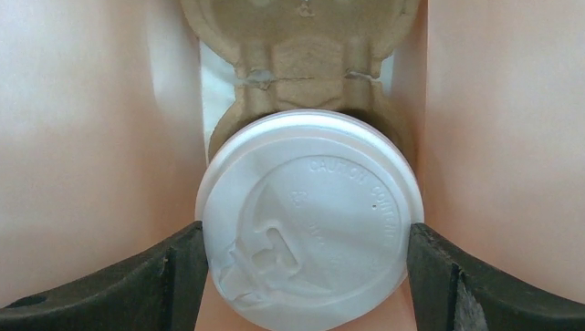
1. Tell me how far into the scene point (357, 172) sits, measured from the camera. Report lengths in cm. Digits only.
14.4
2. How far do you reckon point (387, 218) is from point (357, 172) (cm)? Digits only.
2.1
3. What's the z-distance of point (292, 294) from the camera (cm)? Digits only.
15.4
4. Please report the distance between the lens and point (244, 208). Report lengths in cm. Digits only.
14.5
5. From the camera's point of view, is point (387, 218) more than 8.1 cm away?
yes
